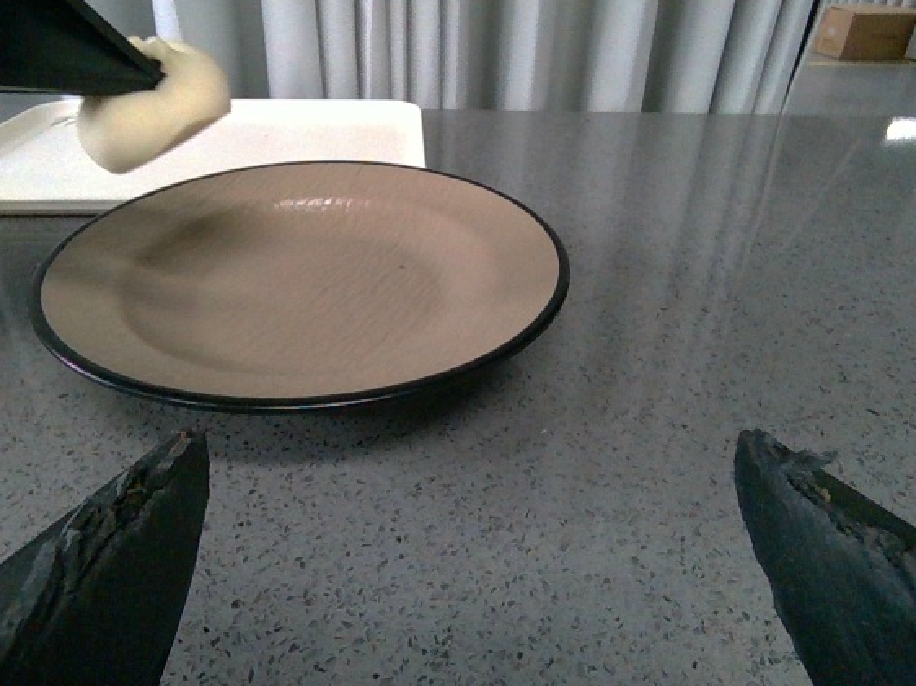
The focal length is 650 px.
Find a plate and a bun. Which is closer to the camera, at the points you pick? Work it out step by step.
Plate: at (308, 279), depth ≈ 32.1 cm
Bun: at (152, 103), depth ≈ 25.2 cm
Compare the depths: 25.2 < 32.1
Closer to the camera: bun
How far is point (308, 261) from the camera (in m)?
0.333
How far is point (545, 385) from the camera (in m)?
0.282
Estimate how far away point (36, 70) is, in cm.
22.2
